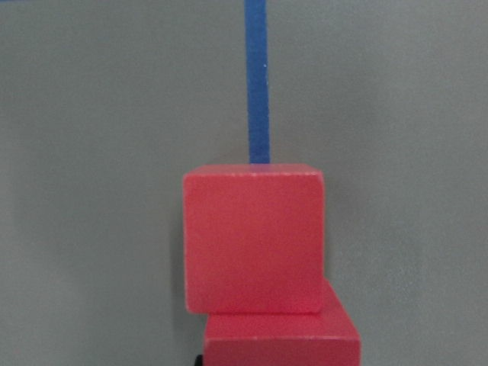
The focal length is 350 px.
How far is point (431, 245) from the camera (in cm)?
17.1
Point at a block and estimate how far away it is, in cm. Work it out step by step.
Pixel: (253, 216)
Edge pixels: (184, 238), (323, 238)
Apparent size = 323 - 184 = 139 px
Actual size: about 4.8 cm
Depth = focal length * actual size / apparent size = 350 * 4.8 / 139 = 12.1 cm
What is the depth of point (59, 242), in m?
0.178
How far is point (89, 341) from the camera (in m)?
0.184
